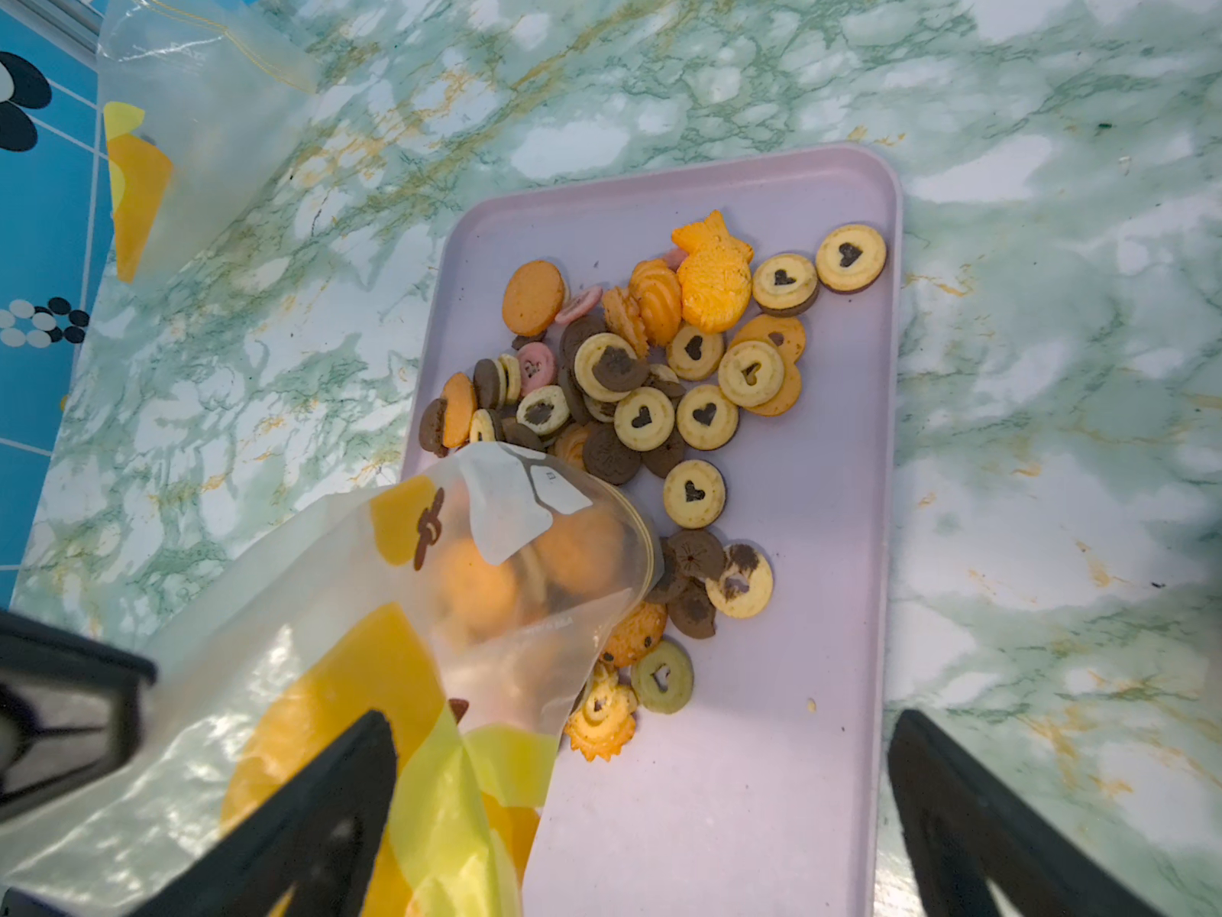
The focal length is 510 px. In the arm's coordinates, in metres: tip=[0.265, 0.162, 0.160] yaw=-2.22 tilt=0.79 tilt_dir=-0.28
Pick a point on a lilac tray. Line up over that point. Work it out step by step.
Lilac tray: pixel (723, 819)
Going straight down, the gripper lands at: (743, 658)
Error right in the picture ≈ -0.012 m
Error up in the picture ≈ -0.060 m
Picture right, in the arm's axes = (cos(yaw), sin(yaw)) = (cos(-2.22), sin(-2.22)) = (-0.605, -0.797)
Picture up, in the arm's axes = (-sin(yaw), cos(yaw)) = (0.797, -0.605)
Move = error right × picture right + error up × picture up = -0.012 × (-0.605, -0.797) + (-0.060) × (0.797, -0.605) = (-0.041, 0.046) m
Target = tip + move = (0.265, 0.162) + (-0.041, 0.046) = (0.224, 0.208) m
Length of the move = √((-0.041)² + 0.046²) = 0.062 m
Lined up to begin with (within 0.02 m)? 0.062 ≥ 0.02, so no
